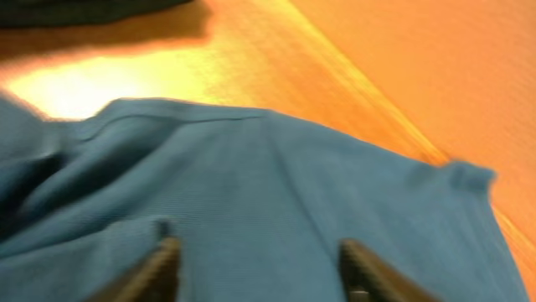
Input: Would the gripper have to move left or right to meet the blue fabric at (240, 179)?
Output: left
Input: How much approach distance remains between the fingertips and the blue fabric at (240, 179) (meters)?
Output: 0.077 meters
